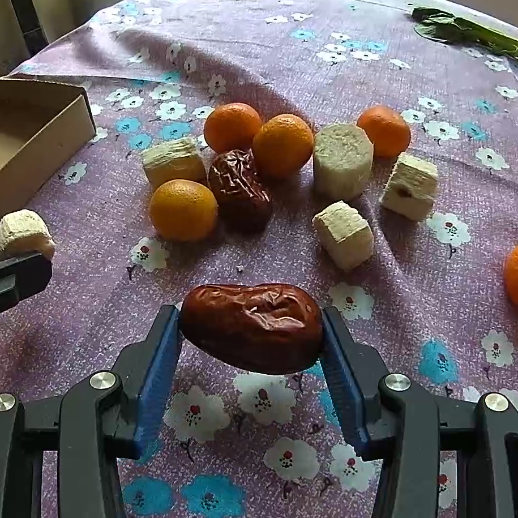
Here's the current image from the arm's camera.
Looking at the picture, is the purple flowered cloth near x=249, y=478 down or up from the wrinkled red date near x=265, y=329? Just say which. down
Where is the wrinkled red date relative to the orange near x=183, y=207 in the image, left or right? right
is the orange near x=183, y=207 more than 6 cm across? no
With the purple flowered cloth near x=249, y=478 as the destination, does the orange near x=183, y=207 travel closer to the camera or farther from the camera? closer
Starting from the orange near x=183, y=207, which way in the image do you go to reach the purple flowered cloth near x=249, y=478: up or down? down
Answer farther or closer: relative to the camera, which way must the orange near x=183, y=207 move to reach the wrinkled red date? closer
